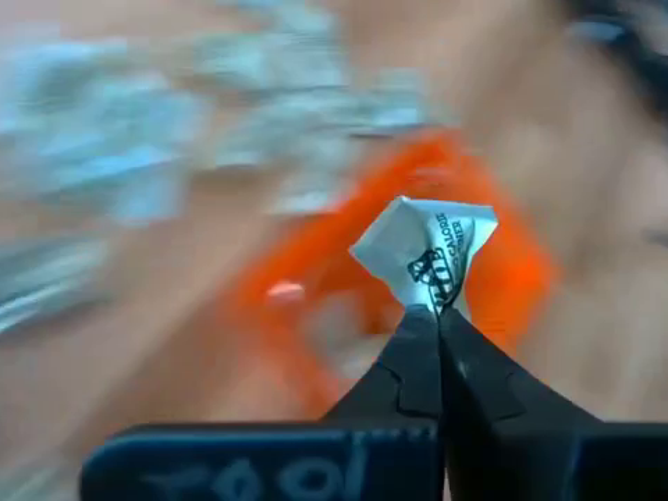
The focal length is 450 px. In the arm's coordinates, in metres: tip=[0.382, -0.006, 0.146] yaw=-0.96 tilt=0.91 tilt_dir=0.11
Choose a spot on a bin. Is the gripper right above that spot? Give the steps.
Bin: at (512, 280)
Spot straight below the gripper: (265, 391)
Offset right in the picture: about 0.131 m
Offset up in the picture: about 0.070 m
Picture right, in the arm's axes = (cos(yaw), sin(yaw)) = (cos(-0.96), sin(-0.96)) = (0.574, -0.819)
Picture up, in the arm's axes = (-sin(yaw), cos(yaw)) = (0.819, 0.574)
Move = offset right * picture right + offset up * picture up = 0.131 * (0.574, -0.819) + 0.070 * (0.819, 0.574) = (0.133, -0.067) m
Goal = tip + move = (0.382, -0.006) + (0.133, -0.067) = (0.515, -0.073) m
Distance to move = sqrt(0.133^2 + (-0.067)^2) = 0.149 m
Lined up (within 0.02 m)? 0.149 >= 0.02, so no
